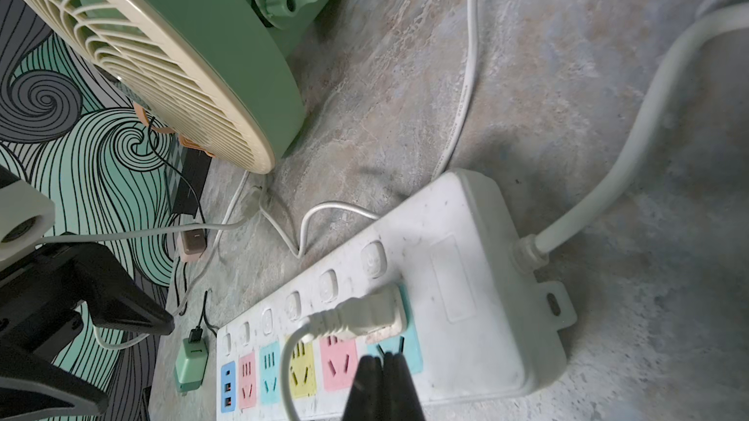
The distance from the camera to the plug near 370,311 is 13.4 cm.
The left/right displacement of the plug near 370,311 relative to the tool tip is 0.3 cm left.
